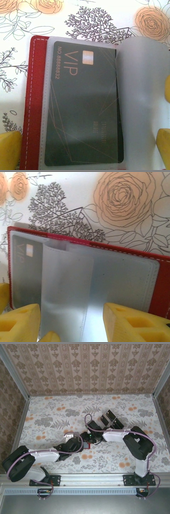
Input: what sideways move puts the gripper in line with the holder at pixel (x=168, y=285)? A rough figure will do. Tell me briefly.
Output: I'd say 53 mm to the right.
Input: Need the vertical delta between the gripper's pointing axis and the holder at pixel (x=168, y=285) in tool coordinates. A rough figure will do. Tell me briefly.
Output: Should be 26 mm up.
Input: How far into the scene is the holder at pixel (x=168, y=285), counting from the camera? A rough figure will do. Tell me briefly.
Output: The camera is 75 mm from the holder at pixel (x=168, y=285).
